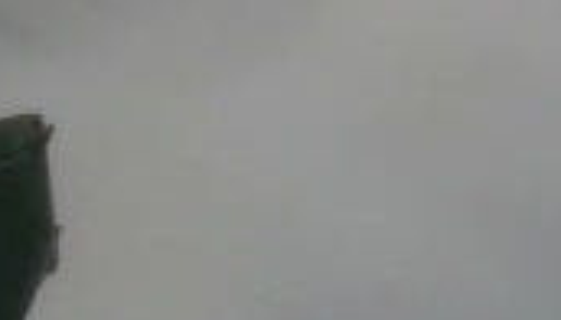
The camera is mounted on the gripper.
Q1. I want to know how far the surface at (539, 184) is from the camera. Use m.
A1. 0.198 metres

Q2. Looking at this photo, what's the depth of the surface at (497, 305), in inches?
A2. 6.9 inches

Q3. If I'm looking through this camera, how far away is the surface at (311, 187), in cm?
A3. 21.2 centimetres

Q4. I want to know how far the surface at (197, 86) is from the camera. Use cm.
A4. 25.4 centimetres

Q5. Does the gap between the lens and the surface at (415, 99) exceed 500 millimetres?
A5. No

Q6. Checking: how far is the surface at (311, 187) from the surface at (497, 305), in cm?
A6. 6.3 centimetres

